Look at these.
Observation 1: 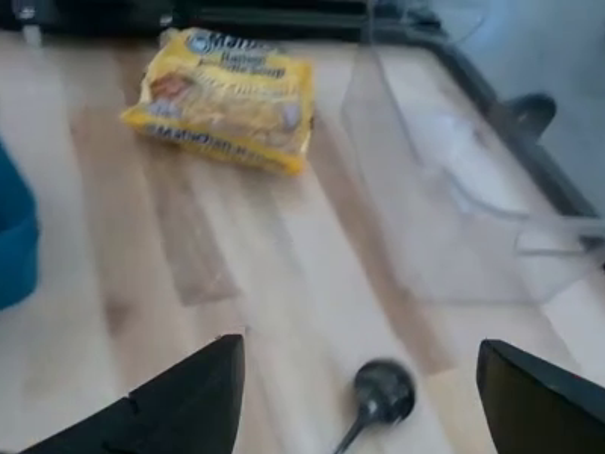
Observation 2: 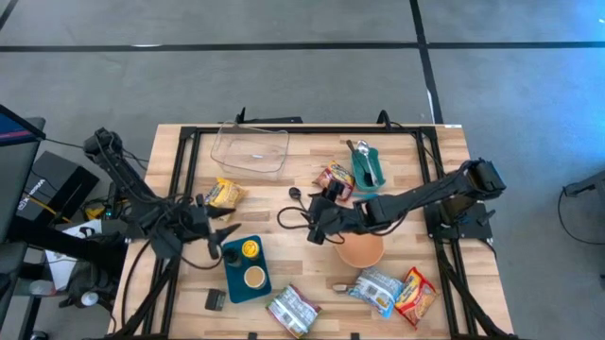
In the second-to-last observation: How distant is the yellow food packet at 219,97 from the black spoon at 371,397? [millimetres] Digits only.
237
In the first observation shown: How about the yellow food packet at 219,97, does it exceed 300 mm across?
no
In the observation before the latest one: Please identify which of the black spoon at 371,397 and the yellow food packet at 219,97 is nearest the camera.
black spoon
